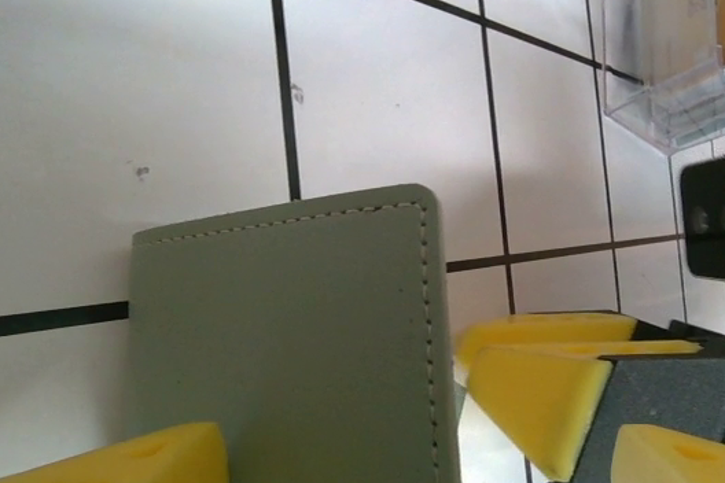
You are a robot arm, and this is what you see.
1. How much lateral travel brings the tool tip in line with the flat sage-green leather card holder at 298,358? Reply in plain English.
My estimate is 1.9 cm left.
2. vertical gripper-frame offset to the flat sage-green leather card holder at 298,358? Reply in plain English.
Nudge it 1.9 cm up.
